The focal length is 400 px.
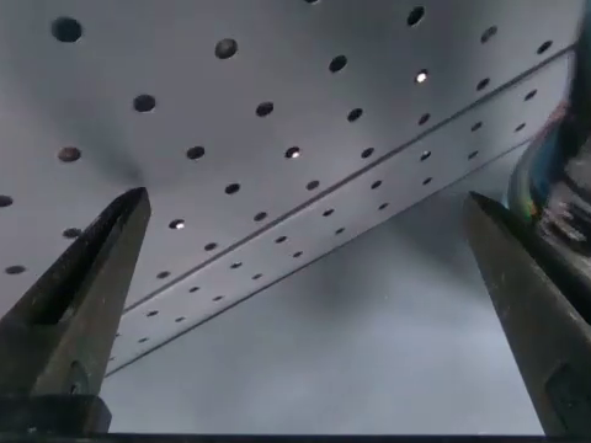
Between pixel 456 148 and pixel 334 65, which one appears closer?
pixel 334 65

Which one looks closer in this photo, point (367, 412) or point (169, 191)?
point (169, 191)

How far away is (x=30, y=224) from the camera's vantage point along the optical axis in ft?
0.368

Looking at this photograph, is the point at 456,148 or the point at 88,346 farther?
the point at 456,148

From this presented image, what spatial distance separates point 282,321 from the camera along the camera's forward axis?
19.7 centimetres

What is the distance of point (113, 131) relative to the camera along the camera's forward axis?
0.325ft

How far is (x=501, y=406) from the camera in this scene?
0.524 feet

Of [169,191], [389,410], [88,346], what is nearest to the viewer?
[88,346]

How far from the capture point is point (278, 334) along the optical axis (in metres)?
0.195

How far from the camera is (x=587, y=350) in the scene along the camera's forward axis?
7.7 cm

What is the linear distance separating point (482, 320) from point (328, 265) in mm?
71

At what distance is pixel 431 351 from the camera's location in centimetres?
17.4

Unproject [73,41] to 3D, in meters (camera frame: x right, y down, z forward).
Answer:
(-0.045, -0.037, 0.079)

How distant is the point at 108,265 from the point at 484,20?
12.4 cm

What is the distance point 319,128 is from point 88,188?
7.1 cm

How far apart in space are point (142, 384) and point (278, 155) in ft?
0.501

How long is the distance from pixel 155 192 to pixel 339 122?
0.061m

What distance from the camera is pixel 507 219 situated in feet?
0.355

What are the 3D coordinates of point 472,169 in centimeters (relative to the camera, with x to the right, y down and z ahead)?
(8.4, -2.5, 19.9)

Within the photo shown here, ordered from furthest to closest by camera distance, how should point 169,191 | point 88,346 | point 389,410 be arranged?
point 389,410
point 169,191
point 88,346

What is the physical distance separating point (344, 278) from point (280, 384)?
0.190 ft

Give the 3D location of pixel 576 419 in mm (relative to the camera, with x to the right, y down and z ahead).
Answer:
(54, 38, 80)

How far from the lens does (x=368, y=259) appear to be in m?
0.197
